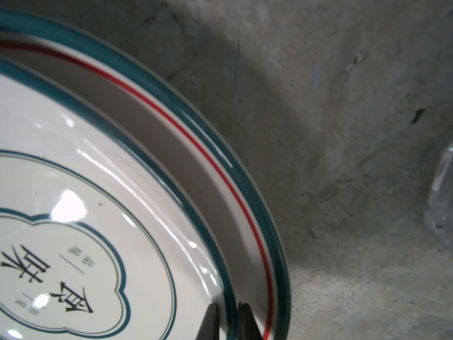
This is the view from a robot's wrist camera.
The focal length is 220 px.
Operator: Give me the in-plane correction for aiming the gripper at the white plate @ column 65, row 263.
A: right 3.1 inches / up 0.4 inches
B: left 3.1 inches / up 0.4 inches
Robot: B
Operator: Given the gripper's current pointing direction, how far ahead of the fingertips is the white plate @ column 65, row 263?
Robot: 0.7 inches
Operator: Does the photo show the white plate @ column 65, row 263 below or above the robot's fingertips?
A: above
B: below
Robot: A
